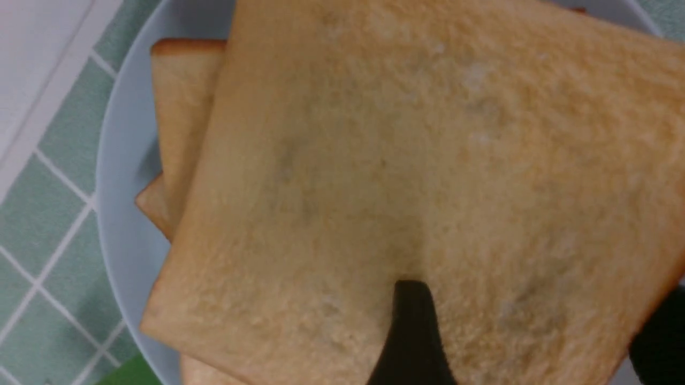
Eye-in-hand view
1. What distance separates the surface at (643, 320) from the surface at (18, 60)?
221 millimeters
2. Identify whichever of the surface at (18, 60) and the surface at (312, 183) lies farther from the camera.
the surface at (18, 60)
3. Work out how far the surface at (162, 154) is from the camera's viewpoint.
135 millimeters
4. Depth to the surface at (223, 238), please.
121 millimeters
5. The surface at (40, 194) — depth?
206 millimeters
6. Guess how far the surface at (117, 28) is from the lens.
182 millimeters
